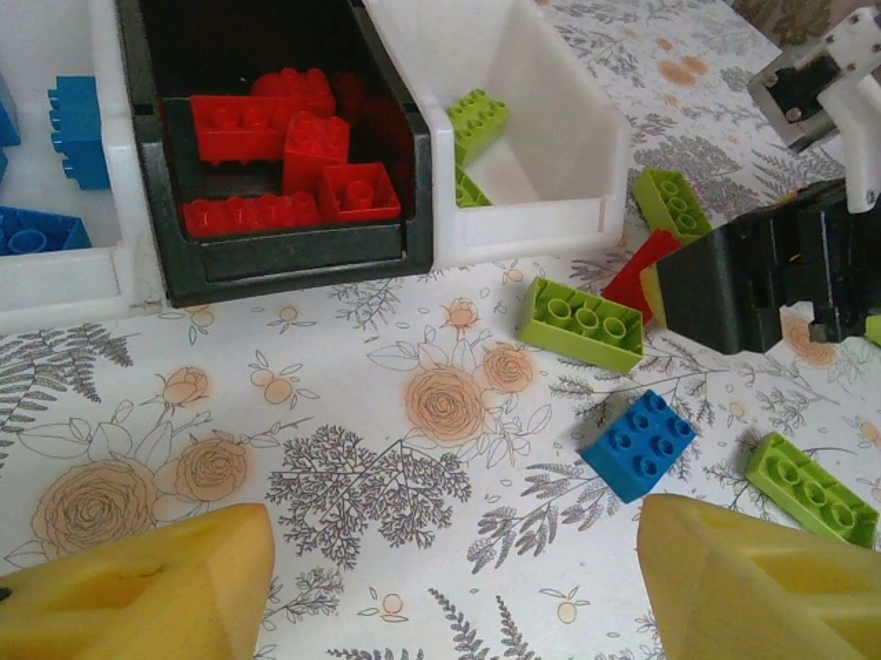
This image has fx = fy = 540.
Sweeping upward from the bottom border of the picture, would the blue brick at (636, 443) be reached before the lime brick at (581, 323)? Format: JSON

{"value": "yes"}

Which half, top or bottom, does the black bin at (291, 253) occupy after the frame is given a three-quarter turn anticlockwise? Format: JSON

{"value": "top"}

